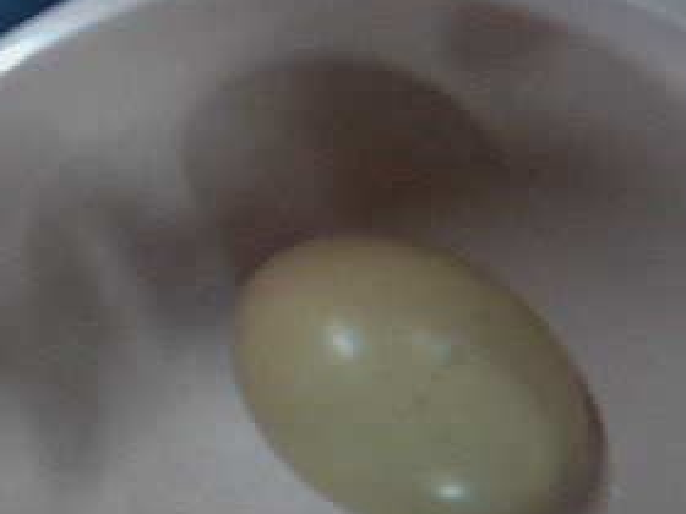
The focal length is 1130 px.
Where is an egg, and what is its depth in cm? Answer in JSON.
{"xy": [415, 390], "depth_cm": 16.1}
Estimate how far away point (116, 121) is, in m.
0.169
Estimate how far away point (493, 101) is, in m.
0.165
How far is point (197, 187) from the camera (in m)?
0.180
